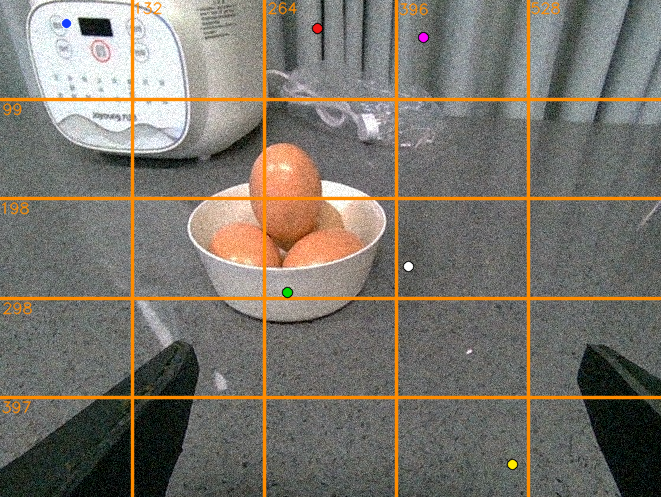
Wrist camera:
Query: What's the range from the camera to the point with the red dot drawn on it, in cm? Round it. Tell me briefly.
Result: Estimated at 63 centimeters.
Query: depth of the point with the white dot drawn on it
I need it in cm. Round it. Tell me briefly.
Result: It's about 33 centimeters away.
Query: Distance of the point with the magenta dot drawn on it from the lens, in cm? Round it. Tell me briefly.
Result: About 64 centimeters.
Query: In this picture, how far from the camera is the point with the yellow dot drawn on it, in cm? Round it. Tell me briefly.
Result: I'd estimate 20 centimeters.
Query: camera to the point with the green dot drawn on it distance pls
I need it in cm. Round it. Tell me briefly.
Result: Somewhere near 25 centimeters.
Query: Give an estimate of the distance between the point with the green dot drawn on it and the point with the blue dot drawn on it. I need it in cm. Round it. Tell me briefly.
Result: About 34 centimeters, straight-line.
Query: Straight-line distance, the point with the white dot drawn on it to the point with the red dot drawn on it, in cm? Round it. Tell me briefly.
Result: Around 44 centimeters.
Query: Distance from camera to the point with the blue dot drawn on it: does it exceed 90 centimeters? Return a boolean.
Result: false
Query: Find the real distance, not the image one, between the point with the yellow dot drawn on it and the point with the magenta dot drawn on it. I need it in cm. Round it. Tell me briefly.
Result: About 59 centimeters.
